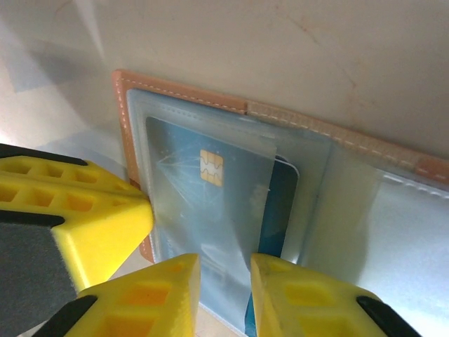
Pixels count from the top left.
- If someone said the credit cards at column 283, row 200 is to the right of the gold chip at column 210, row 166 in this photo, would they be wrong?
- no
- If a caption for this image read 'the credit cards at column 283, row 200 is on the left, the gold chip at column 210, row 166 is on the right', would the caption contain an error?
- yes
